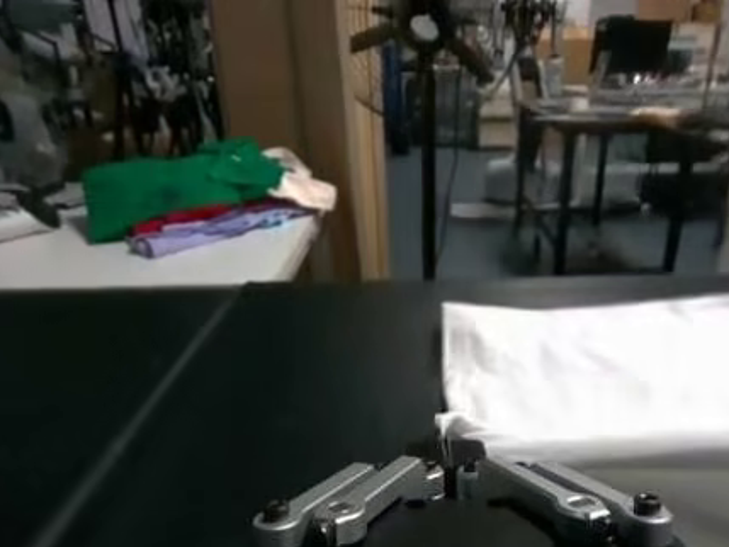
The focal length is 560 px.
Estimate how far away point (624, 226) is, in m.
3.420
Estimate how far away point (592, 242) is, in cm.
315.4
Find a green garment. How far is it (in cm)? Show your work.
Pixel: (143, 187)
Edges: (87, 207), (280, 167)
Size in the image = sqrt((280 - 87)^2 + (207 - 167)^2) = 197 px
Physical size: about 28.4 cm
Distance from the camera = focal length * physical size / size in the image = 560 * 28.4 / 197 = 80.7 cm
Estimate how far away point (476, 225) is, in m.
3.499
